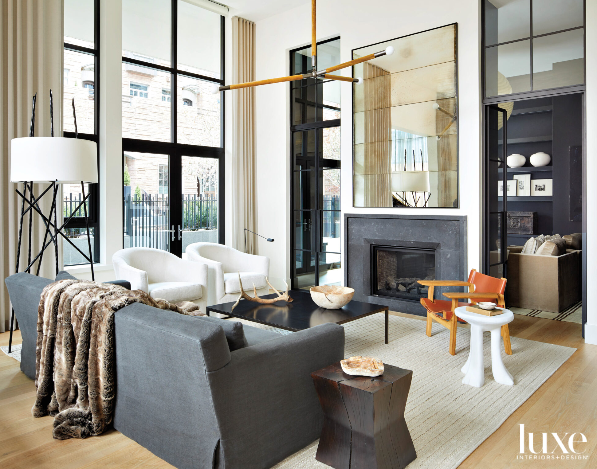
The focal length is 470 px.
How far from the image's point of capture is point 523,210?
877 cm

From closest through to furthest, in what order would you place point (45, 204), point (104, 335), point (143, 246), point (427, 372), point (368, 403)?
point (368, 403)
point (104, 335)
point (427, 372)
point (45, 204)
point (143, 246)

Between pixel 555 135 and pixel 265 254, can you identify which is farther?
pixel 555 135

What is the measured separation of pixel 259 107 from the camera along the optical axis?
655 cm

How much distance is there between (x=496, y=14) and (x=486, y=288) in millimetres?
2665

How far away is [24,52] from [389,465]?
4.69 m

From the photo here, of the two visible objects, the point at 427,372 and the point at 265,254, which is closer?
the point at 427,372

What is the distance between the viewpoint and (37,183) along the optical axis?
4464mm

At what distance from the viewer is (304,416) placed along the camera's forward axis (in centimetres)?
225

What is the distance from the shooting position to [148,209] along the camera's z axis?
565cm

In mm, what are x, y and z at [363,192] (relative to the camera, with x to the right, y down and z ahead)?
(762, -493, 5429)

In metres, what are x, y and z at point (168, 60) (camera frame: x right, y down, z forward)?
(-1.62, -2.17, 5.83)

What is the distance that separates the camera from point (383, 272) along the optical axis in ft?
17.9

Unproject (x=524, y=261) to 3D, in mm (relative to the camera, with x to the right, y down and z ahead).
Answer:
(2535, 306, 5220)

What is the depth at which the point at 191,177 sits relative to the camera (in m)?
6.14

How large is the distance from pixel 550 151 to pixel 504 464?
779cm

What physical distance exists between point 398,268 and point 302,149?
207 cm

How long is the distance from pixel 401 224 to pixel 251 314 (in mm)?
2225

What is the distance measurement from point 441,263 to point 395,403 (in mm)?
3045

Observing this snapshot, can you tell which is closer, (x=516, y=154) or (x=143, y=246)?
(x=143, y=246)

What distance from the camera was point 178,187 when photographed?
5.95 meters

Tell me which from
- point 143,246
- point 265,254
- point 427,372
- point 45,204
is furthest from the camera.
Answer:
point 265,254

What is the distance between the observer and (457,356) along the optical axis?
3656 millimetres
